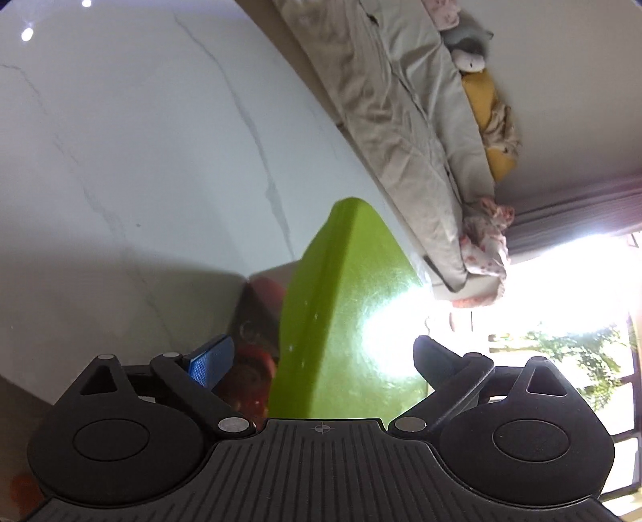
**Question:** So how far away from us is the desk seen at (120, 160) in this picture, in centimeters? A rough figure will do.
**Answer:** The depth is 21 cm.

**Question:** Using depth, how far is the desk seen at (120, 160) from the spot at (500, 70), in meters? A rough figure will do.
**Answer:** My estimate is 1.88 m.

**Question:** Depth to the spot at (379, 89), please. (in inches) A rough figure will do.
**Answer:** The depth is 34 in.

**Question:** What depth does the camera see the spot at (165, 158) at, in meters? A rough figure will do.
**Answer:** 0.25 m or so.

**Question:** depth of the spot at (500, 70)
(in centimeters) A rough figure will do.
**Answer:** Somewhere near 122 cm.

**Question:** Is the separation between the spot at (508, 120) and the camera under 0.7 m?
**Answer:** No.

